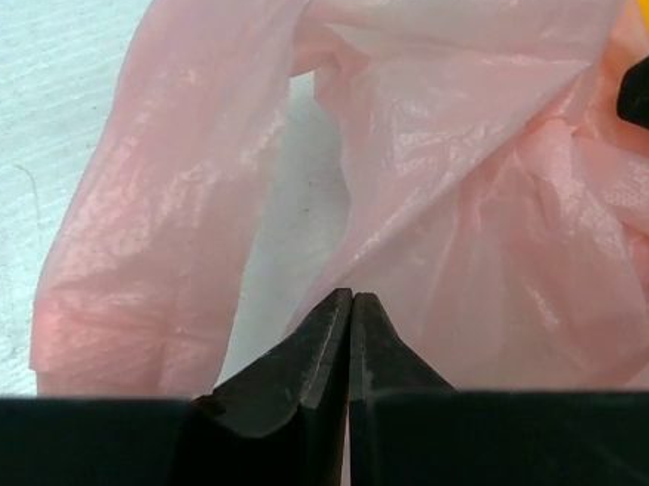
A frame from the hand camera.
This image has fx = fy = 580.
**Question:** How far away does the spot at x=14, y=189 sit from the point where this was shot, in m?
**Answer:** 0.176 m.

**Question:** What's the spatial distance between the spot at x=507, y=368 and the spot at x=388, y=52, in m?
**Answer:** 0.095 m.

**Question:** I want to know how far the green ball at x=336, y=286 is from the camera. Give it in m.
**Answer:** The camera can't see the green ball from here.

**Question:** Any bag in view? (Y/N)
**Answer:** Y.

